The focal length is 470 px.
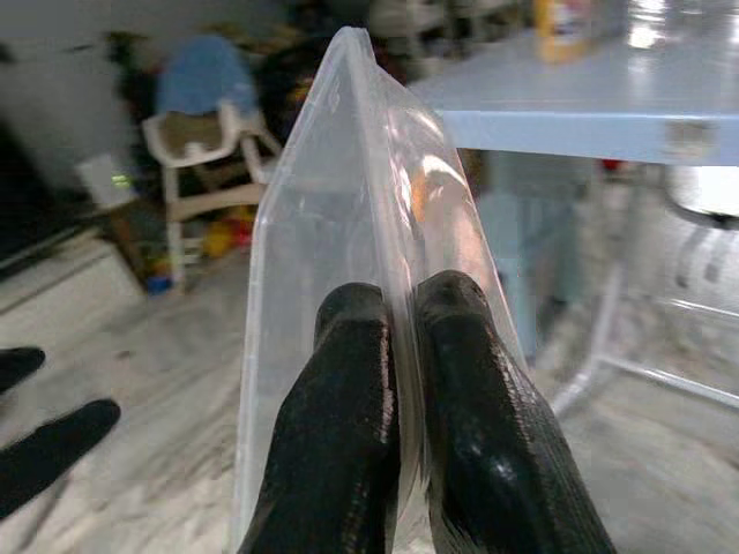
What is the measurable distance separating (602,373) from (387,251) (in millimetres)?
1117

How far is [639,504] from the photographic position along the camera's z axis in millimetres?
837

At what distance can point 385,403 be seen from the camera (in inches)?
2.42

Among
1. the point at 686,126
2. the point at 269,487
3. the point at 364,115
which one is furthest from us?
the point at 686,126

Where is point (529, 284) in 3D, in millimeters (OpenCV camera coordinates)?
(363, 29, 1065)

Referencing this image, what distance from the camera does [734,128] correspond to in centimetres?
36.4

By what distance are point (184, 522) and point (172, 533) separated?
0.030 metres

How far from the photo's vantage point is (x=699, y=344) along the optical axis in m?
1.064

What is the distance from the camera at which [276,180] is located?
21.2 centimetres

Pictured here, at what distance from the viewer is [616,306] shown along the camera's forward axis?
3.297 feet

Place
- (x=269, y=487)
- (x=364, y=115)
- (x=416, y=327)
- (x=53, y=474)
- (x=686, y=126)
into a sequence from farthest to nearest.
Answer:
(x=686, y=126)
(x=53, y=474)
(x=364, y=115)
(x=416, y=327)
(x=269, y=487)

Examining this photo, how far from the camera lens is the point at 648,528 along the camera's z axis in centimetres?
81.2

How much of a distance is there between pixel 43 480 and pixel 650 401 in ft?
3.516

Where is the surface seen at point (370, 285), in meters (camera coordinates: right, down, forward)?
(0.000, 0.003, 0.085)

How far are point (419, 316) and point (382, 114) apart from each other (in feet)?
0.228

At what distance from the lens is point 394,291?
91mm

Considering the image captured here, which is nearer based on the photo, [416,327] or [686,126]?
[416,327]

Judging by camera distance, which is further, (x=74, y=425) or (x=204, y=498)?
(x=204, y=498)

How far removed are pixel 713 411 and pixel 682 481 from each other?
17.3cm

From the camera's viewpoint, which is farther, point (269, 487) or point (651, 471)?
point (651, 471)

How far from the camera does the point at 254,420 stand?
0.631 feet

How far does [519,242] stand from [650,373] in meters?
0.407

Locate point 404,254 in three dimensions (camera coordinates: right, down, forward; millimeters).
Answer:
(7, -4, 98)
